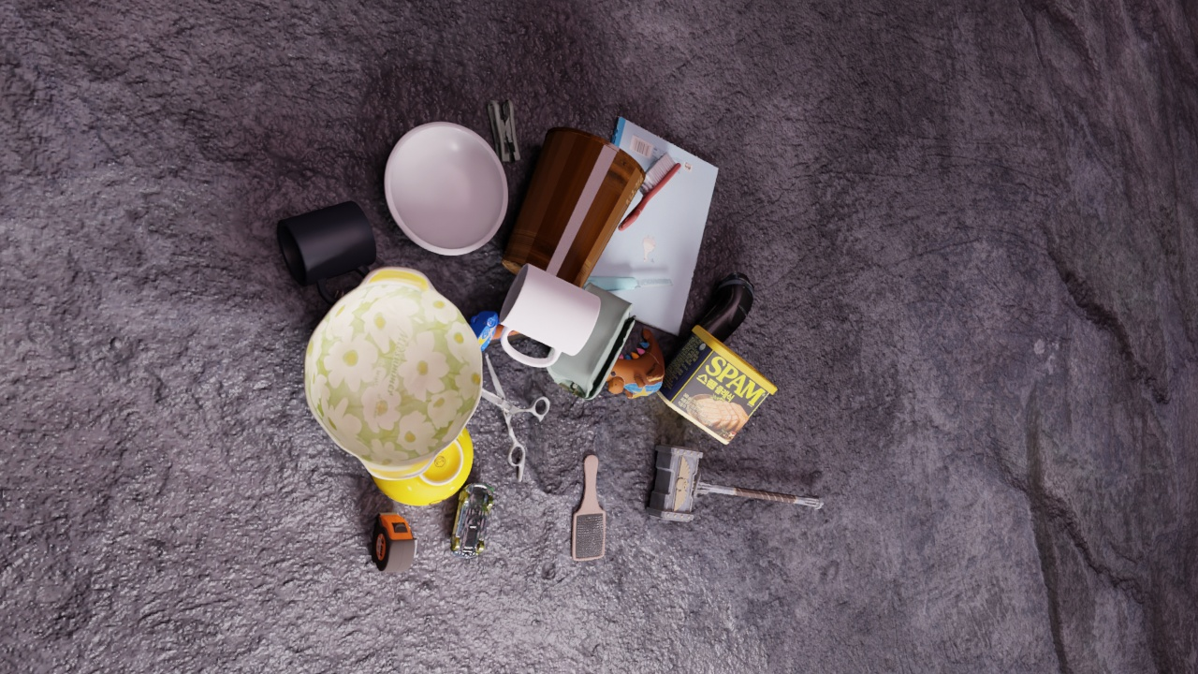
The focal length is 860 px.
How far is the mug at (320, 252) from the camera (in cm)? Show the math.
Edge pixels: (301, 213), (331, 303)
Physical size ≈ 9.9 cm
Size in the image = √((331 - 301)² + (303 - 213)²) = 95 px
Distance = focal length · physical size / size in the image = 860 · 9.9 / 95 = 89.6 cm
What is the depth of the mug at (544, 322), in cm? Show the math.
Edge pixels: (565, 280), (524, 364)
Physical size ≈ 10.6 cm
Size in the image = √((565 - 524)² + (364 - 280)²) = 93 px
Distance = focal length · physical size / size in the image = 860 · 10.6 / 93 = 98.0 cm
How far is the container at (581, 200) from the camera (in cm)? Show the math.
Edge pixels: (600, 137), (550, 272)
Physical size ≈ 17.4 cm
Size in the image = √((600 - 550)² + (272 - 137)²) = 144 px
Distance = focal length · physical size / size in the image = 860 · 17.4 / 144 = 103.9 cm
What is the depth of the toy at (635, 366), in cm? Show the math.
Edge pixels: (643, 328), (643, 396)
Physical size ≈ 9.0 cm
Size in the image = 396 - 328 = 68 px
Distance = focal length · physical size / size in the image = 860 · 9.0 / 68 = 113.8 cm
